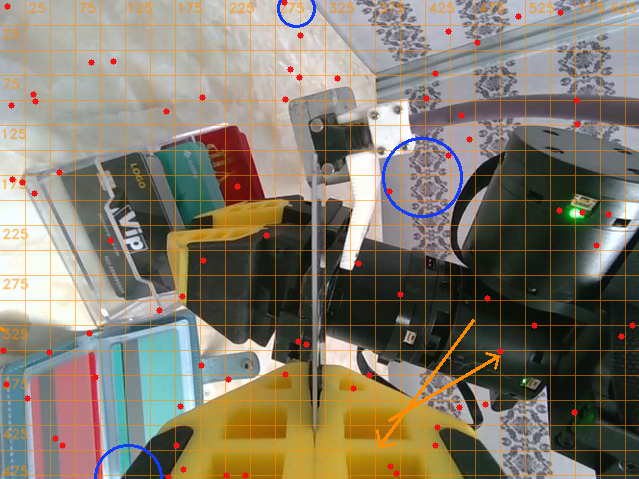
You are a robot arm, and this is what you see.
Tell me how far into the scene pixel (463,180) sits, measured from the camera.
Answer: Roughly 0.73 m.
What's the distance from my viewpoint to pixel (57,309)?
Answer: Roughly 0.23 m from the viewpoint.
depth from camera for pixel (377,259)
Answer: Around 0.20 m.
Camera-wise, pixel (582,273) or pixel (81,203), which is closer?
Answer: Closer: pixel (582,273)
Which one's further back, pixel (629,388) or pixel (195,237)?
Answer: Pixel (195,237) is more distant.
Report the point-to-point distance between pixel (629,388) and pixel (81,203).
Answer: That's roughly 0.29 m.
